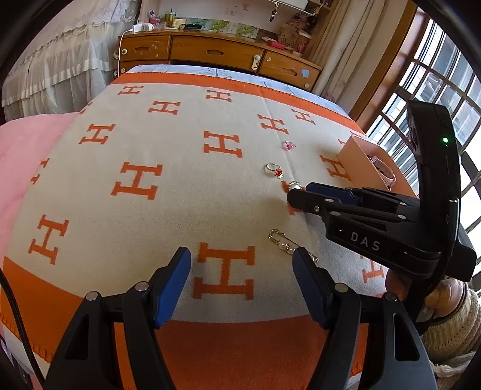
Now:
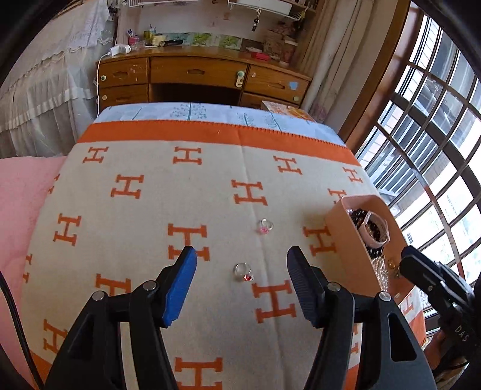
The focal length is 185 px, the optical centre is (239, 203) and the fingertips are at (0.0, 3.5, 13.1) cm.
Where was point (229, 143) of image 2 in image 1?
[253, 94]
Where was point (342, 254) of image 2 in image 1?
[355, 183]
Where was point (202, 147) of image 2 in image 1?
[231, 93]
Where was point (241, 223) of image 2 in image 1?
[268, 140]
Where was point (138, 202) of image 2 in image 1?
[176, 117]
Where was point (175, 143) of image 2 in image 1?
[206, 88]
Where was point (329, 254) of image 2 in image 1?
[344, 179]
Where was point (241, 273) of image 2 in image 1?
[271, 170]
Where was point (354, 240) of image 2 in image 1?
[368, 168]
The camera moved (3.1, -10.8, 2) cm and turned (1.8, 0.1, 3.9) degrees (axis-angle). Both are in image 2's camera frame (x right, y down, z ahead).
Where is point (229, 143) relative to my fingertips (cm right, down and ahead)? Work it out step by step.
Match in image 1: (253, 94)
Lens distortion: too large to triangulate
Estimated depth ≈ 32.1 cm
Right of the camera ≈ -1.8 cm
Down from the camera ≈ -10.9 cm
From the fingertips = (right, down, depth) - fingertips = (-1.8, -10.9, 32.1) - (0.0, 3.5, 13.1) = (-1.8, -14.4, 19.0) cm
Between the fingers? no
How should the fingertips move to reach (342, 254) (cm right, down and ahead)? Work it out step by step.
Match in image 1: (355, 183)
Lens distortion: too large to triangulate
Estimated depth ≈ 22.0 cm
Right of the camera ≈ 14.2 cm
Down from the camera ≈ 7.0 cm
From the fingertips = (right, down, depth) - fingertips = (14.2, 7.0, 22.0) - (0.0, 3.5, 13.1) = (14.2, 3.5, 8.9) cm
Between the fingers? no
